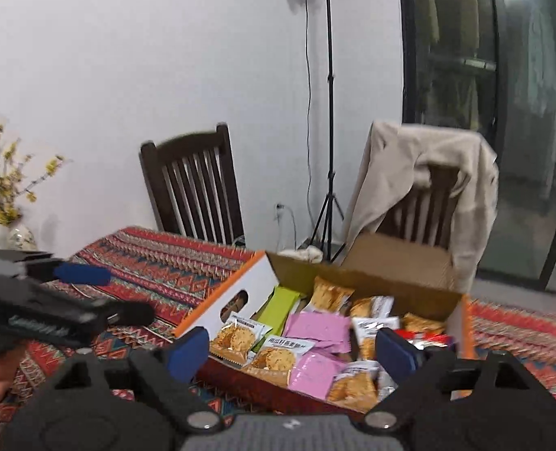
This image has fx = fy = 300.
camera-to-light-stand tripod @ <329, 130> distance - 5 feet
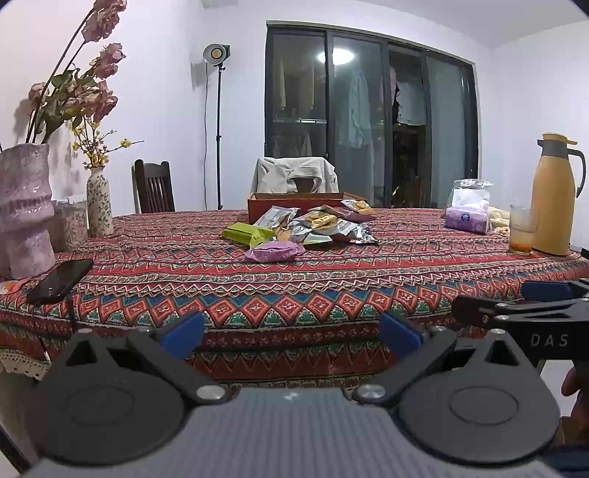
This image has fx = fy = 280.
camera-to-smaller patterned vase @ <99, 206> distance - 2 feet
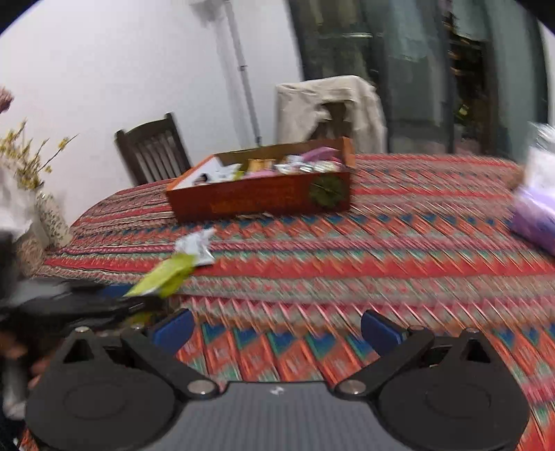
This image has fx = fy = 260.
camera-to-pixel <335, 39> distance - 5 feet
